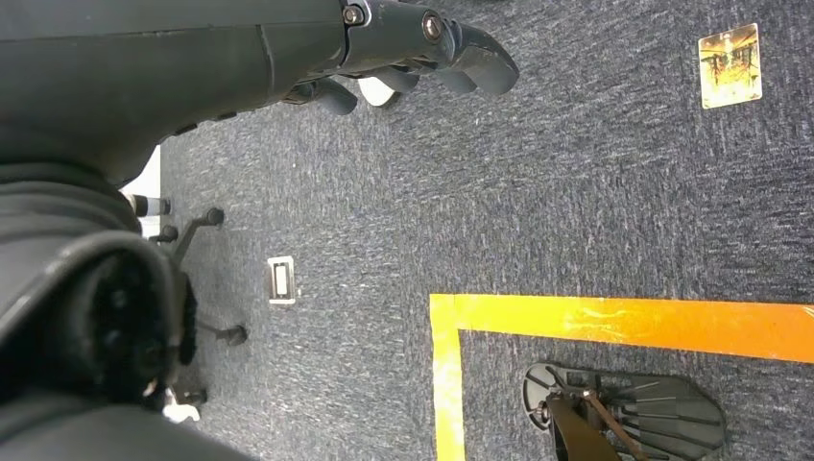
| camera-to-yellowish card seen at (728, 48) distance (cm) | 44.6 |
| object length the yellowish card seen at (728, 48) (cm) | 8.0 |
